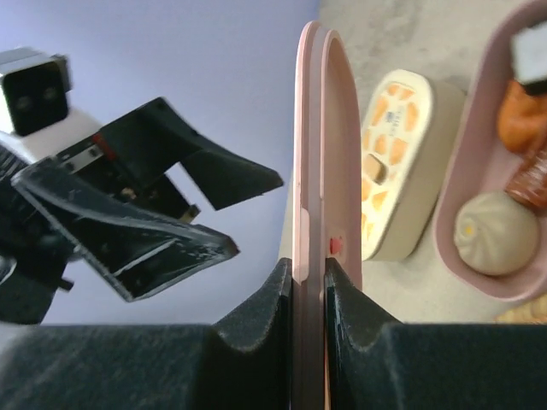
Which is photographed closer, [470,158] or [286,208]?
[470,158]

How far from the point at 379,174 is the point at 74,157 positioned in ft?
0.802

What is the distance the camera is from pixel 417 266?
35.4 centimetres

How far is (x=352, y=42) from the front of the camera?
58.0cm

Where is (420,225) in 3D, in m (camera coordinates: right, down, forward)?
(0.138, 0.019, 0.337)

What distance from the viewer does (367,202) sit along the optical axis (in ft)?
1.190

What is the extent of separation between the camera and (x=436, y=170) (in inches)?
12.13

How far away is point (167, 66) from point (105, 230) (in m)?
0.590

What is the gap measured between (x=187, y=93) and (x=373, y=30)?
0.392 m

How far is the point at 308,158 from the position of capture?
0.397 ft

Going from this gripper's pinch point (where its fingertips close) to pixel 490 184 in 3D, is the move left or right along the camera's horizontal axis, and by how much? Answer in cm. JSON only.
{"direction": "right", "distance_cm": 15.2}

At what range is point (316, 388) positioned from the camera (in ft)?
0.318

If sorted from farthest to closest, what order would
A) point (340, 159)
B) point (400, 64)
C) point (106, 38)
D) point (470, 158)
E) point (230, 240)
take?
point (106, 38) > point (400, 64) > point (470, 158) > point (230, 240) > point (340, 159)

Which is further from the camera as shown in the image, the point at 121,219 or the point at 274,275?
the point at 121,219

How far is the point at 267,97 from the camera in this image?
2.593 ft

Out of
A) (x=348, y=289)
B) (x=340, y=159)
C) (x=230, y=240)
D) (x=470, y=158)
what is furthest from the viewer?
(x=470, y=158)

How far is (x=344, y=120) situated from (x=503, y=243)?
14.1 cm

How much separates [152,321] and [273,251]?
287 millimetres

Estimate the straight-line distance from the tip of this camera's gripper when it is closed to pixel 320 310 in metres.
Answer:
0.042

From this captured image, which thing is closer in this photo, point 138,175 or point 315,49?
point 315,49

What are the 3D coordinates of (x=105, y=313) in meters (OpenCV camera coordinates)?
(-0.331, 0.215, 0.771)

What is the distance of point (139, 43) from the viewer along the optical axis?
0.726 meters

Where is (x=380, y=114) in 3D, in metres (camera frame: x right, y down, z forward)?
(0.106, -0.090, 0.359)

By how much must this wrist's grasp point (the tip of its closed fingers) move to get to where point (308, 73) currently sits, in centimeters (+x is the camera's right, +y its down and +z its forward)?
(-0.2, -7.3, -2.0)

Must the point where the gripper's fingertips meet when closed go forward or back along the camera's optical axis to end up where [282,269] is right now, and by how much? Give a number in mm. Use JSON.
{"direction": "back", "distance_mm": 22}

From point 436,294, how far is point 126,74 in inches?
26.31

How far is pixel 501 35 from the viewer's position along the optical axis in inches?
9.27
